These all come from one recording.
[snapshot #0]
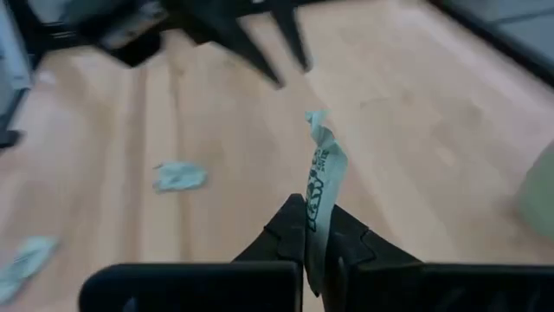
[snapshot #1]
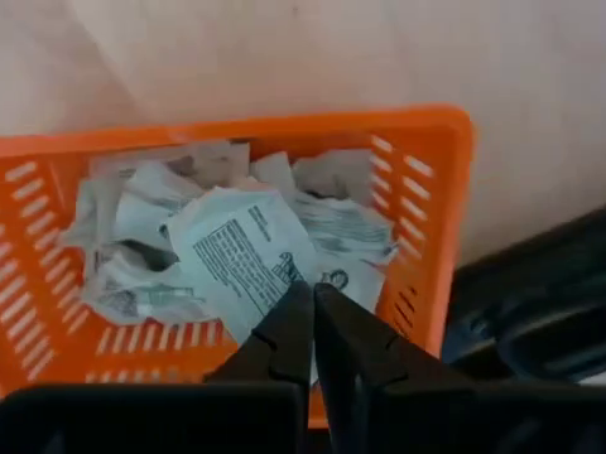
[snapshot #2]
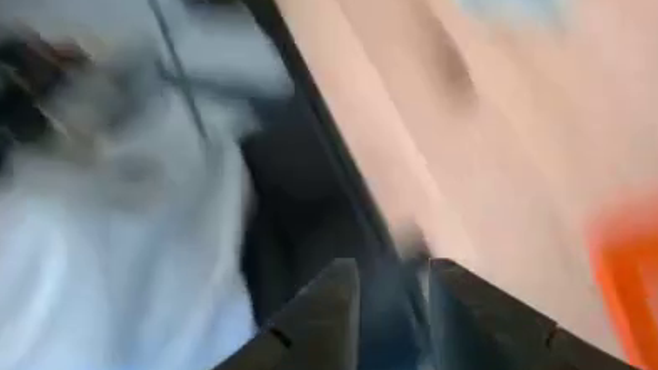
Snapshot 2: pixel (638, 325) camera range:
14.5 cm
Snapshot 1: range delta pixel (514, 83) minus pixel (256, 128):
5.4 cm
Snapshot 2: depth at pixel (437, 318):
9.6 cm
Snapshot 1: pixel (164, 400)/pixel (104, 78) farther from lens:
Pixel (104, 78)
